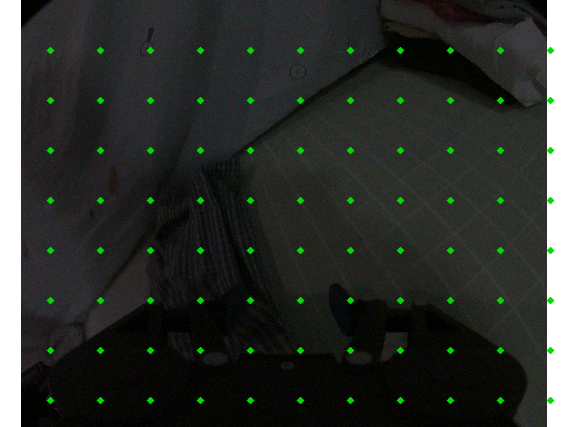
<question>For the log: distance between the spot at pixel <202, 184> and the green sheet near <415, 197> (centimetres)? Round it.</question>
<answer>approx. 30 cm</answer>
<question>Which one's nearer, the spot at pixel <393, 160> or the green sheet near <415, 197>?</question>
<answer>the green sheet near <415, 197></answer>
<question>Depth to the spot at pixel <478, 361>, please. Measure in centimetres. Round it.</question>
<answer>approx. 4 cm</answer>
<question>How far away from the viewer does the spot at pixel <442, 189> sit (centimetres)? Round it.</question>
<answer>approx. 19 cm</answer>
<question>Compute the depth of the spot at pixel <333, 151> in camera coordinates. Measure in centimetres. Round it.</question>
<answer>approx. 31 cm</answer>
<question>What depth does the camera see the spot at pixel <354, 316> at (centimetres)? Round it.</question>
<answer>approx. 9 cm</answer>
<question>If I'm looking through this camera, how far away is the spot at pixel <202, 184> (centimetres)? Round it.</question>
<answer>approx. 37 cm</answer>
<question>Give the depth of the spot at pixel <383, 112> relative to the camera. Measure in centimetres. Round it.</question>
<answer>approx. 30 cm</answer>
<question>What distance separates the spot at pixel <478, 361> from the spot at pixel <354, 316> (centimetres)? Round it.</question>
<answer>approx. 5 cm</answer>
